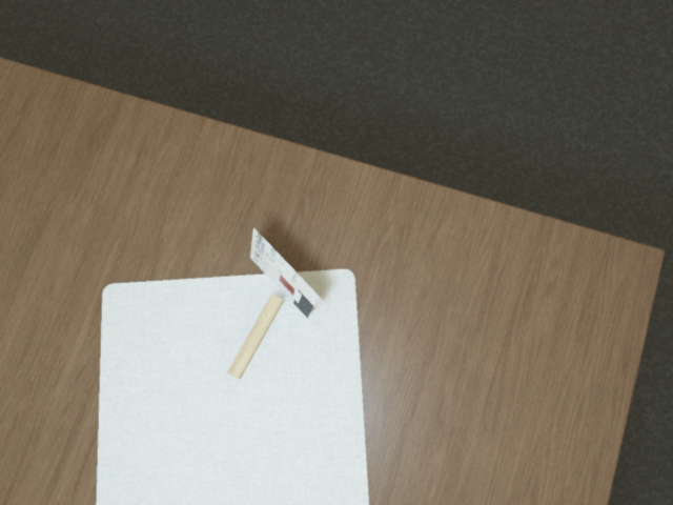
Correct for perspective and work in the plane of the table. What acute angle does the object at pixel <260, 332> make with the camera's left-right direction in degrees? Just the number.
61
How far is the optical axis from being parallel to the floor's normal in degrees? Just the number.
11
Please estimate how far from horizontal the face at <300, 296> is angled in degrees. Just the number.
70
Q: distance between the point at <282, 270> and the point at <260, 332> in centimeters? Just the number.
7.1
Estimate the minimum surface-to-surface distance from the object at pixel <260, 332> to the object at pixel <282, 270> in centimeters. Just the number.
0.4
